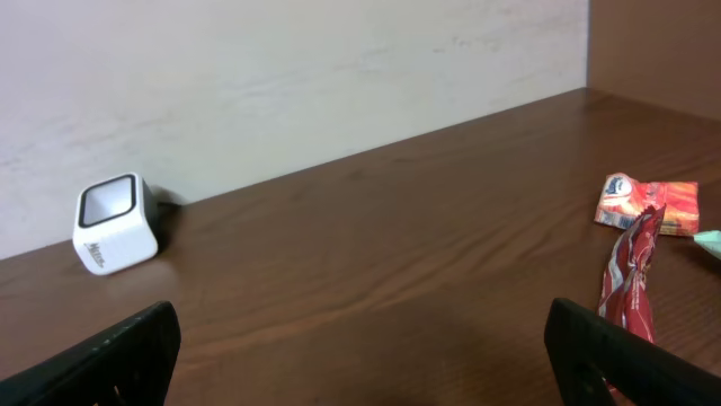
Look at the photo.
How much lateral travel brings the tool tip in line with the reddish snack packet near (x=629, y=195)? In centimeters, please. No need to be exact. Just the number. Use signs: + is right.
24

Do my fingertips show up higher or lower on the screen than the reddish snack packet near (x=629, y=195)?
lower

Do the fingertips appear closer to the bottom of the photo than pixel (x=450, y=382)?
no

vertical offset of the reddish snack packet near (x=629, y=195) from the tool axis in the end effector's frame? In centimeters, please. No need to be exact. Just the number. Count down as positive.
6

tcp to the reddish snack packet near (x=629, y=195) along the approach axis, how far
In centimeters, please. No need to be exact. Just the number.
22

